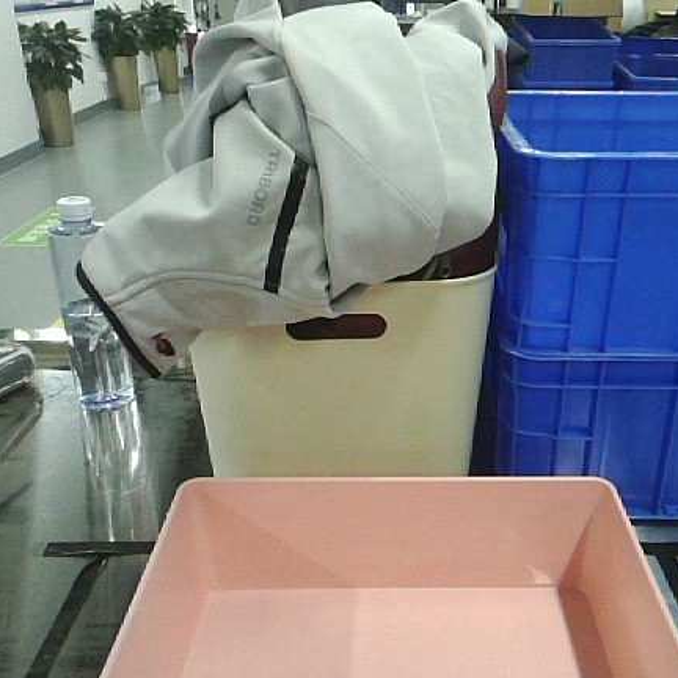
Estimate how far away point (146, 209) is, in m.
0.486
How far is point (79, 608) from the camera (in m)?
0.603
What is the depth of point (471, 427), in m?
0.661
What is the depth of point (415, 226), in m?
0.490
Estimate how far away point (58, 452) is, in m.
0.803
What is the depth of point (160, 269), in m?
0.480
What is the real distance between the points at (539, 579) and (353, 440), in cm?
18.5
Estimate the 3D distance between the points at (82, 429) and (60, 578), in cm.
24.4
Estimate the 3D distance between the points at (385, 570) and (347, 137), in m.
0.329
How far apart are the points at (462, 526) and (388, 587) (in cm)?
7.9
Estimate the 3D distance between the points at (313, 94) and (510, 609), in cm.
39.6
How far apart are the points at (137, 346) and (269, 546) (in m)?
0.193
